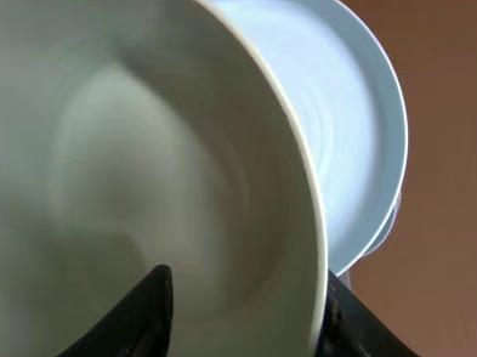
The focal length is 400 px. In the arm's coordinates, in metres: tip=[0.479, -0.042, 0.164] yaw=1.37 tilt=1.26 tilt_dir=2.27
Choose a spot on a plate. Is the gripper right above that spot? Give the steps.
Plate: at (319, 47)
Going straight down, the gripper lands at: (30, 287)
Gap right in the image ≈ 0.091 m
Gap up in the image ≈ 0.130 m
Image right, in the arm's axes = (cos(yaw), sin(yaw)) = (cos(1.37), sin(1.37)) = (0.199, 0.980)
Image up, in the arm's axes = (-sin(yaw), cos(yaw)) = (-0.980, 0.199)
Move = gap right × image right + gap up × image up = 0.091 × (0.199, 0.980) + 0.130 × (-0.980, 0.199) = (-0.109, 0.115) m
Target = tip + move = (0.479, -0.042) + (-0.109, 0.115) = (0.370, 0.073) m
Distance to move = √((-0.109)² + 0.115²) = 0.158 m
Lined up (within 0.02 m)? 0.158 ≥ 0.02, so no
